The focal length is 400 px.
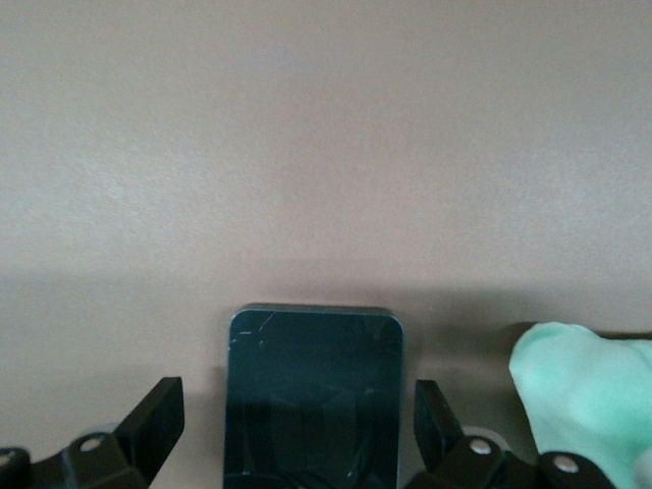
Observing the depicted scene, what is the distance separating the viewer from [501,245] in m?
0.17

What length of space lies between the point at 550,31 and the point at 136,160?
19.4cm

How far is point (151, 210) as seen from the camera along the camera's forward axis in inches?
6.71

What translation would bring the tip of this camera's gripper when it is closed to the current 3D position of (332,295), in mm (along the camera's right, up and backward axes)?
(13, 38, -8)

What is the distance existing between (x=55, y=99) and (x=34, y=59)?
1.9 cm

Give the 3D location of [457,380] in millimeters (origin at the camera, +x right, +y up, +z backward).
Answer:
(57, -59, -173)

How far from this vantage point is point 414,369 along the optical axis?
0.566 ft

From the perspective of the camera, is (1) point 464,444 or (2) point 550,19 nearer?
(1) point 464,444

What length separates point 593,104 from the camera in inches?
6.94

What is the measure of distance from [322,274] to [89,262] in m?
0.10

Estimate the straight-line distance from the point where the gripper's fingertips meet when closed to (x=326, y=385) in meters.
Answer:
0.01

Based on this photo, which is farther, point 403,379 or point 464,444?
point 403,379

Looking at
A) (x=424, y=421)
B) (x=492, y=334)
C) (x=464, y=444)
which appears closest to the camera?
(x=464, y=444)

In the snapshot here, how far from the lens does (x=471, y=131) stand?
174 millimetres

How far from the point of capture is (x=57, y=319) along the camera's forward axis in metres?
0.17

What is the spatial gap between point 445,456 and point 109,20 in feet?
0.70

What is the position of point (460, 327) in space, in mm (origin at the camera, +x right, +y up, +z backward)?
(58, -36, -173)

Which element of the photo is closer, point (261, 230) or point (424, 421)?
point (424, 421)

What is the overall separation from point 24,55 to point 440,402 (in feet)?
0.72

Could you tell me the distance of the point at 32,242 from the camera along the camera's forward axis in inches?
6.64

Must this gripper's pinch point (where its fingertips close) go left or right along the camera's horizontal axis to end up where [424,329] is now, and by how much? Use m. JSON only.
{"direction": "right", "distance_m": 0.053}

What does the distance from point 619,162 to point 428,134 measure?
88mm

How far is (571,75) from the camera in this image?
0.18 meters

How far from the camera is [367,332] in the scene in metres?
0.16

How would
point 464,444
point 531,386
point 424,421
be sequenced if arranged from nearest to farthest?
point 464,444 < point 424,421 < point 531,386

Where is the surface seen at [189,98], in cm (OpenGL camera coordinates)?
(-6.1, 6.5, -17.2)

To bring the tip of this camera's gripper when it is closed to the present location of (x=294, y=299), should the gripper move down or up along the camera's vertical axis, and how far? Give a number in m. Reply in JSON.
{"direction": "up", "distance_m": 0.037}
